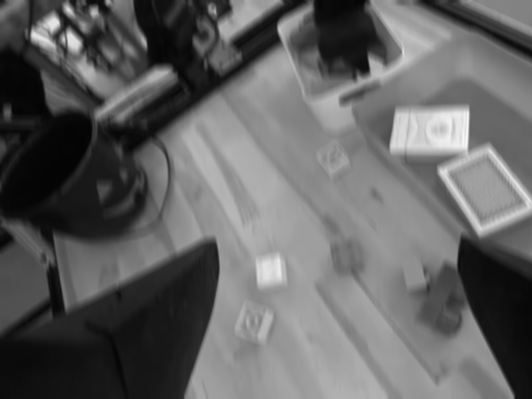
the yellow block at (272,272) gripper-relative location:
5.9 centimetres to the left, then 17.6 centimetres down, then 27.0 centimetres forward
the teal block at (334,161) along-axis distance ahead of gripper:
36.0 centimetres
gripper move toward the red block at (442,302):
11.1 centimetres to the right, then 15.7 centimetres down, then 18.8 centimetres forward
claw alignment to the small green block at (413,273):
9.0 centimetres to the right, then 14.3 centimetres down
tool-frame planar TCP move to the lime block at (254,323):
7.8 centimetres to the left, then 22.2 centimetres down
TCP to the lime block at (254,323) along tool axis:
23.6 centimetres
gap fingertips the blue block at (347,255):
30.0 centimetres
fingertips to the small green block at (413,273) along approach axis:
21.6 centimetres
